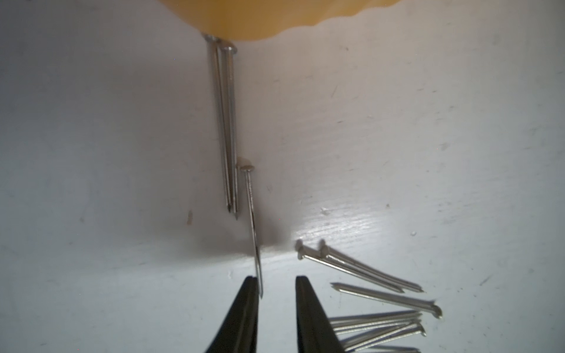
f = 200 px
In the plane normal to the approach direction, the tool must move to align with the nail at (416, 304) by 3.5 inches right and 1.6 inches down.
Along the gripper's pointing direction, the nail at (416, 304) lies ahead of the fingertips by 0.6 inches.
